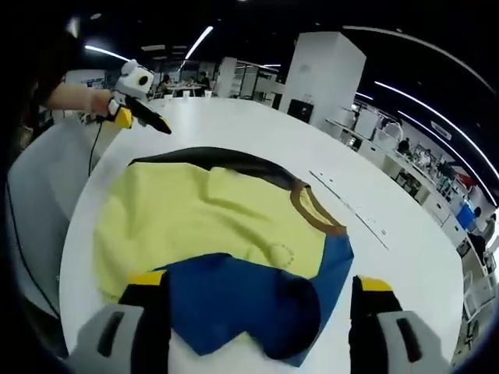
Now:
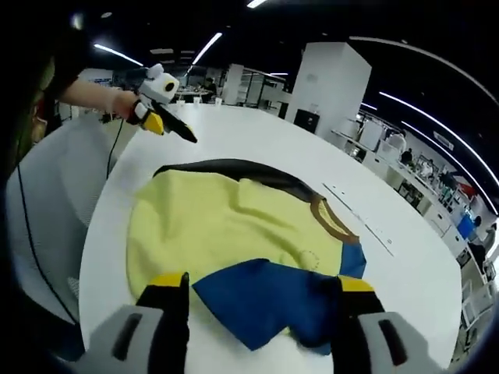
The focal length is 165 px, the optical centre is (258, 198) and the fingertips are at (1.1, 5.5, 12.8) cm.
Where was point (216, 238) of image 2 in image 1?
[179, 232]
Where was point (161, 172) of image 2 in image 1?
[129, 166]
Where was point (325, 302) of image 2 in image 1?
[294, 306]
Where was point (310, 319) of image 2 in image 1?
[274, 324]
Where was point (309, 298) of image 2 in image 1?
[275, 301]
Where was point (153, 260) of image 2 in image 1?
[117, 258]
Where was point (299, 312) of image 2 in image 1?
[261, 316]
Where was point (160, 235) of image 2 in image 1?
[125, 232]
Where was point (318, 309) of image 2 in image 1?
[285, 314]
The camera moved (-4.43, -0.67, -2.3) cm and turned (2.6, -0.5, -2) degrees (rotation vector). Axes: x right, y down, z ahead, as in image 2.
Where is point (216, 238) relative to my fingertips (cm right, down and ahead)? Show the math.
Same point in image 1: (179, 232)
Lens distortion: too large to triangulate
Estimated depth ≈ 21.6 cm
Right of the camera ≈ -5.8 cm
Down from the camera ≈ 5.5 cm
Offset = (right, down, depth) - fingertips = (-5.8, 5.5, 21.6) - (1.1, 5.5, 12.8) = (-6.9, 0.0, 8.8) cm
Between the fingers? no
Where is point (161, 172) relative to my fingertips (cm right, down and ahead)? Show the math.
Same point in image 1: (129, 166)
Lens distortion: too large to triangulate
Estimated depth ≈ 22.2 cm
Right of the camera ≈ -15.2 cm
Down from the camera ≈ -4.1 cm
Offset = (right, down, depth) - fingertips = (-15.2, -4.1, 22.2) - (1.1, 5.5, 12.8) = (-16.3, -9.6, 9.4) cm
Between the fingers? no
